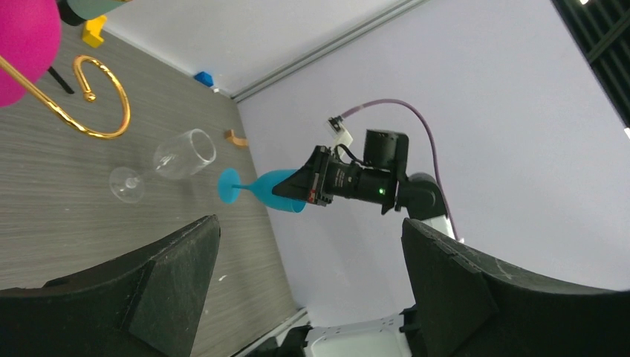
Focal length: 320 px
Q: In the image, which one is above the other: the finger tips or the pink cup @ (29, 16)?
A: the pink cup @ (29, 16)
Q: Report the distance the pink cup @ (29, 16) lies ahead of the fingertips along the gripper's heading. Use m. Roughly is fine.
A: 0.15 meters
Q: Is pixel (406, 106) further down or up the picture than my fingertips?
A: up
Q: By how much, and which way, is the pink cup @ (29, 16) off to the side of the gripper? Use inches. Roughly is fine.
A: left by 8 inches
